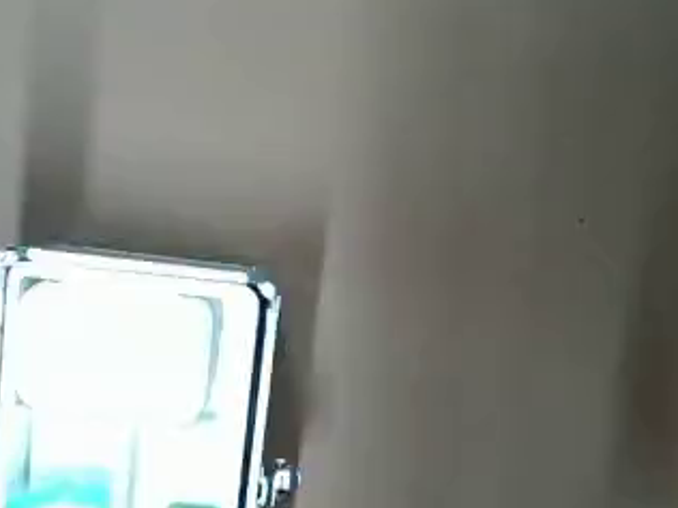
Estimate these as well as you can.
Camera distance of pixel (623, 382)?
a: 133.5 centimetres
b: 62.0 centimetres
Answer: b
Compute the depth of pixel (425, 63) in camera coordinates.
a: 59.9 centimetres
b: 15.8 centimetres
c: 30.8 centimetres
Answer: a
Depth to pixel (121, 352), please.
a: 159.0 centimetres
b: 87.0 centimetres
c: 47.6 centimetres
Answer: c
